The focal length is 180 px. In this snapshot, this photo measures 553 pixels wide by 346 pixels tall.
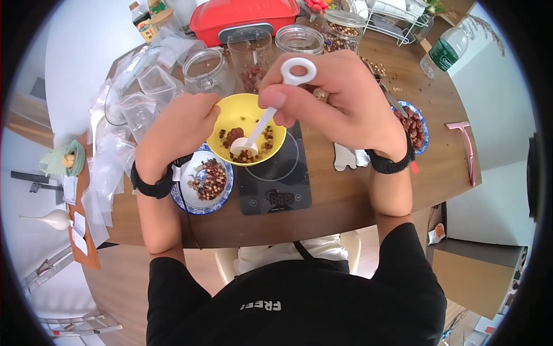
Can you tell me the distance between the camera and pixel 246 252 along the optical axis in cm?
49.1

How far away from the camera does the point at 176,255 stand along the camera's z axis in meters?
0.286

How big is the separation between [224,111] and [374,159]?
0.241 m

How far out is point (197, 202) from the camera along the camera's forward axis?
352mm

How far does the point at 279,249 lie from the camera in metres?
0.469

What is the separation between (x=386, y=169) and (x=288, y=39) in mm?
365

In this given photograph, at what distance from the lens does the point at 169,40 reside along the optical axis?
350mm

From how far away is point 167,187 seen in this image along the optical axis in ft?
0.691

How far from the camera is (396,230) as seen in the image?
0.815 feet

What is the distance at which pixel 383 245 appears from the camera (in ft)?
0.858

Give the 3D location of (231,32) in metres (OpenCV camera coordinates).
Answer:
(-0.105, -0.391, 0.354)

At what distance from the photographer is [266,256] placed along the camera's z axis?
0.454 m

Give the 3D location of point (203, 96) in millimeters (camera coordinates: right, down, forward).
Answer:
(-83, -100, 192)

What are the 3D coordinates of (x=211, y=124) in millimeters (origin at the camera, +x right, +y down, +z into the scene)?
(-76, -68, 214)
